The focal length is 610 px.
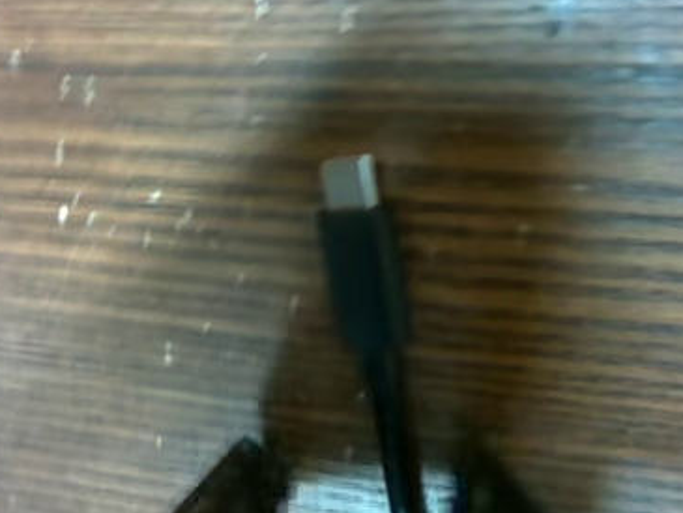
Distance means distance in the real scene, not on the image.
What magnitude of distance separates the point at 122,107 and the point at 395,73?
0.04m

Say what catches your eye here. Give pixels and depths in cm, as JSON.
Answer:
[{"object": "charger", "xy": [377, 322], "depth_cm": 8.8}]

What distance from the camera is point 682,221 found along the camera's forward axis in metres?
0.08

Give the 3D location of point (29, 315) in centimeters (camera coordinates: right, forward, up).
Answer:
(-5.5, 10.9, -1.0)

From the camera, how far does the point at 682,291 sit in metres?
0.08

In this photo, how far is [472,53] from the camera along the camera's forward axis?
3.25 inches

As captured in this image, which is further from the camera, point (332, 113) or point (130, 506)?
point (130, 506)

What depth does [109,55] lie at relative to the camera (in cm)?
9.5

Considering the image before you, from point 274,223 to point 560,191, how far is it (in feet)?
0.14

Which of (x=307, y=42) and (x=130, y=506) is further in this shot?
(x=130, y=506)

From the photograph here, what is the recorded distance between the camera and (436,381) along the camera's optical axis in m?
0.09

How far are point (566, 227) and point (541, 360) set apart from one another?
0.02m

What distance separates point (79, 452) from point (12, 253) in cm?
3.8

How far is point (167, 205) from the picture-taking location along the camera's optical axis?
98mm

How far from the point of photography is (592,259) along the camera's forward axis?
0.279ft

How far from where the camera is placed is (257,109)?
0.09m

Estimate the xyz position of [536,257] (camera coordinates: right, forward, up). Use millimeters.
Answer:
(28, 87, 0)
